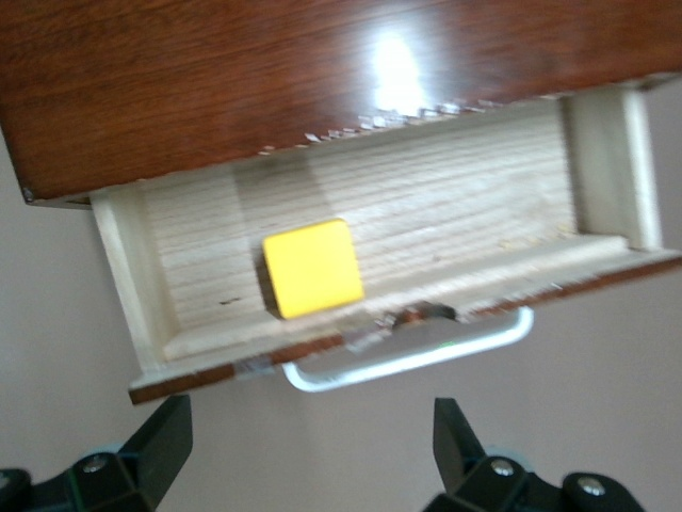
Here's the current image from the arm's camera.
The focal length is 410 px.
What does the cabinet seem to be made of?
It seems to be made of wood.
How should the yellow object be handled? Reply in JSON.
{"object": "yellow block", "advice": "Grip it gently by two opposite sides and lift it straight out, clear of the drawer walls."}
Is the gap between the camera and point 50,225 smaller than 0.8m?
yes
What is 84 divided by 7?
It's 12.
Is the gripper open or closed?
It's open.
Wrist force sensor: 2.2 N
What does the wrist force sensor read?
The wrist force sensor reads 2.2 N.
